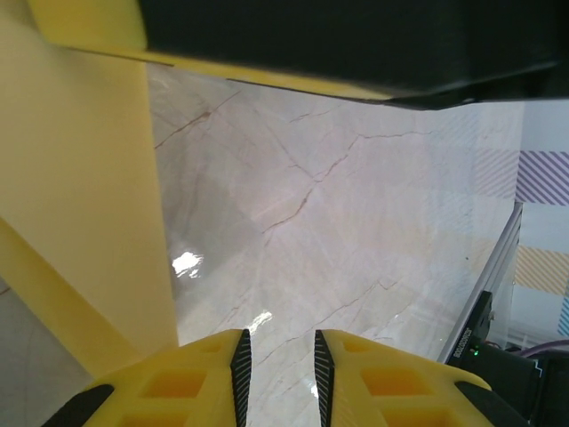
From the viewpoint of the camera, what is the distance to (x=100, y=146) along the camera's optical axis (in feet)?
0.252

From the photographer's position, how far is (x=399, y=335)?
24.0 cm

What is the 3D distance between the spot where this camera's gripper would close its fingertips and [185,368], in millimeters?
31

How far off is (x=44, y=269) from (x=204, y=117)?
5.3cm

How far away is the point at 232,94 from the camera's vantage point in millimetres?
101

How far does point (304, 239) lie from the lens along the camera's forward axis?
13.9 cm

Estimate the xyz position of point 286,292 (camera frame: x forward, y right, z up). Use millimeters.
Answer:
(137, 3, -30)

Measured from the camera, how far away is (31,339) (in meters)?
0.073

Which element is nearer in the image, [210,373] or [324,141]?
[210,373]

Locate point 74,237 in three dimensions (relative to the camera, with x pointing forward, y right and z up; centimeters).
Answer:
(7.6, -4.5, -0.5)

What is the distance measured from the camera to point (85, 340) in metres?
0.081

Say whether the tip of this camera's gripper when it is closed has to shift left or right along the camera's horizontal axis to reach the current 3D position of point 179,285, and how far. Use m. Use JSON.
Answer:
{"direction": "left", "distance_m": 0.029}

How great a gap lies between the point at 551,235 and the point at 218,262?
64.8 cm

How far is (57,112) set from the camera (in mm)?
70

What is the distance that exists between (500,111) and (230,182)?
35.6cm

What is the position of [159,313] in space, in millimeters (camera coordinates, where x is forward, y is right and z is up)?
(95, -33, -27)

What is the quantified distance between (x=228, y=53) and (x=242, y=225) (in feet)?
0.257

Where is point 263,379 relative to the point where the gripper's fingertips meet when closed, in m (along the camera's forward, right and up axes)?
(0.042, -0.007, -0.029)

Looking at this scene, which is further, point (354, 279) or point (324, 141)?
point (354, 279)

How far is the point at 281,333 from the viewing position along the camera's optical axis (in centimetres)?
13.8

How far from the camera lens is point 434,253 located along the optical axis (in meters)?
0.266

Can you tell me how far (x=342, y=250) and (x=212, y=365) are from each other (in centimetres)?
10.4

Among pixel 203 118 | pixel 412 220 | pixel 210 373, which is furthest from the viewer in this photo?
pixel 412 220

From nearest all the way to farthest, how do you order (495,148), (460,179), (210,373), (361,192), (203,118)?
(210,373)
(203,118)
(361,192)
(460,179)
(495,148)

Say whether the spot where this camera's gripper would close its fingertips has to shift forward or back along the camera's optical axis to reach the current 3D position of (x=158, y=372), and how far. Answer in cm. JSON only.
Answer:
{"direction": "back", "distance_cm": 2.5}

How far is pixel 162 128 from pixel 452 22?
0.070 metres
